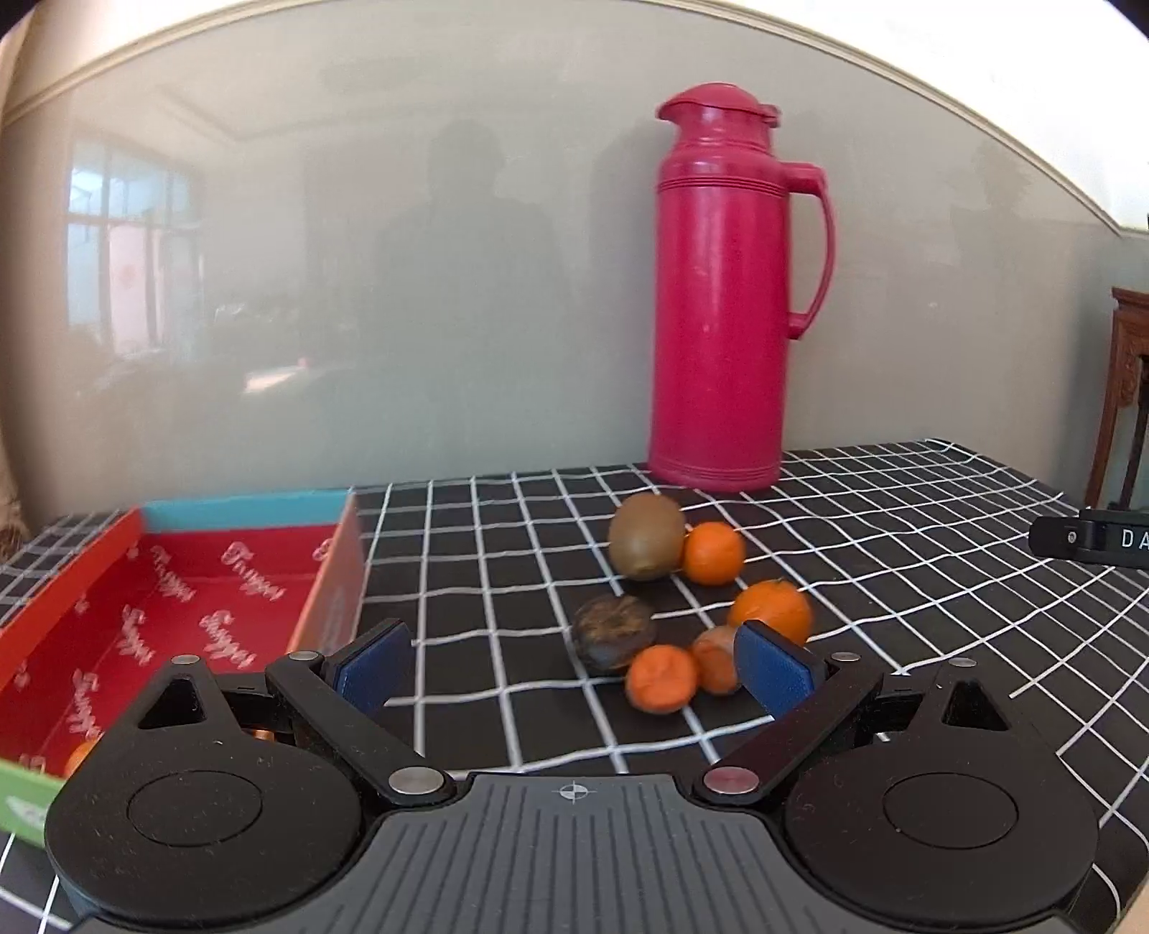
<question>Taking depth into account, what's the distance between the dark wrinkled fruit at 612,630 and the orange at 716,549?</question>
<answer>Best guess: 9.9cm.</answer>
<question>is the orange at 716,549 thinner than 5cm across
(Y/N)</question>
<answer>Y</answer>
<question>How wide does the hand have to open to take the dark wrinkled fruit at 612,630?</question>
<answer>I'd estimate 3.8cm.</answer>
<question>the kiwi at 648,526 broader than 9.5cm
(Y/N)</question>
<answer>N</answer>
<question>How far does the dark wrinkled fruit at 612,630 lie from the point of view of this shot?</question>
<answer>It's roughly 24.2cm from the lens.</answer>
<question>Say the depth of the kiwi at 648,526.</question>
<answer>Roughly 31.5cm.</answer>
